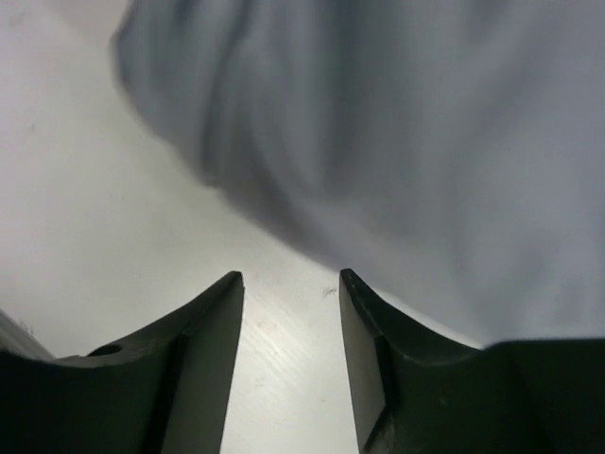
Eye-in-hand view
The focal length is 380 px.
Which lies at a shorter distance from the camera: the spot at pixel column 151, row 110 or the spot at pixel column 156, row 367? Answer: The spot at pixel column 156, row 367.
